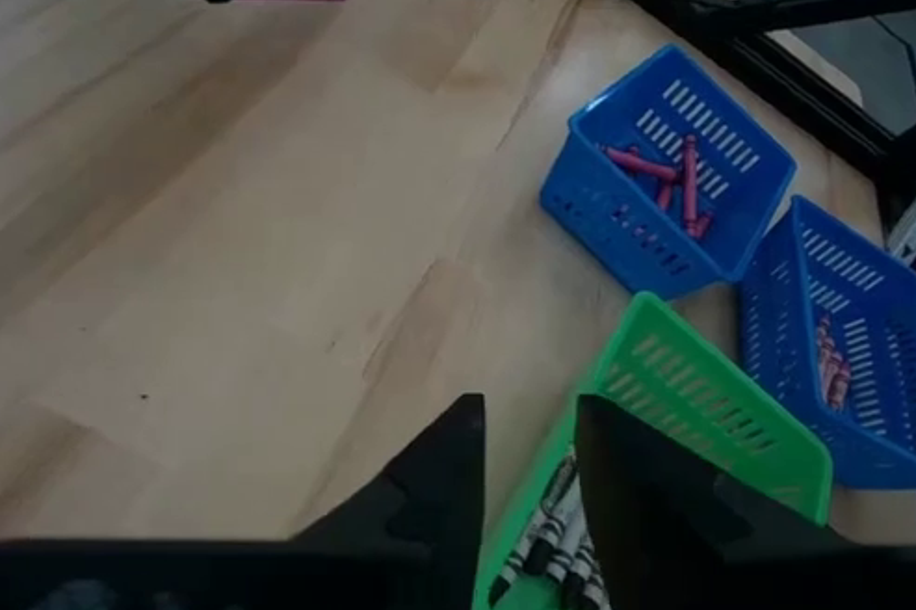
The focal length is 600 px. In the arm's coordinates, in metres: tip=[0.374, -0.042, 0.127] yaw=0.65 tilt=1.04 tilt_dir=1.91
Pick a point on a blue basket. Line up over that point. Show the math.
Blue basket: at (664, 103)
Spot straight below the gripper: (337, 572)
Offset right in the image ≈ 0.163 m
Offset up in the image ≈ 0.294 m
Image right, in the arm's axes = (cos(yaw), sin(yaw)) = (cos(0.65), sin(0.65)) = (0.796, 0.605)
Image up, in the arm's axes = (-sin(yaw), cos(yaw)) = (-0.605, 0.796)
Move = offset right · image right + offset up · image up = 0.163 · (0.796, 0.605) + 0.294 · (-0.605, 0.796) = (-0.048, 0.333) m
New position = tip + move = (0.374, -0.042) + (-0.048, 0.333) = (0.326, 0.291) m
Length of the move = √((-0.048)² + 0.333²) = 0.336 m
Lined up before the move (within 0.02 m)? 0.336 ≥ 0.02, so no
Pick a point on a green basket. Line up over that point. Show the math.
Green basket: at (664, 371)
Spot straight below the gripper: (337, 572)
Offset right in the image ≈ 0.124 m
Offset up in the image ≈ 0.087 m
Image right, in the arm's axes = (cos(yaw), sin(yaw)) = (cos(0.65), sin(0.65)) = (0.796, 0.605)
Image up, in the arm's axes = (-sin(yaw), cos(yaw)) = (-0.605, 0.796)
Move = offset right · image right + offset up · image up = 0.124 · (0.796, 0.605) + 0.087 · (-0.605, 0.796) = (0.046, 0.144) m
New position = tip + move = (0.374, -0.042) + (0.046, 0.144) = (0.420, 0.102) m
Length of the move = √(0.046² + 0.144²) = 0.151 m
Lined up before the move (within 0.02 m)? 0.151 ≥ 0.02, so no
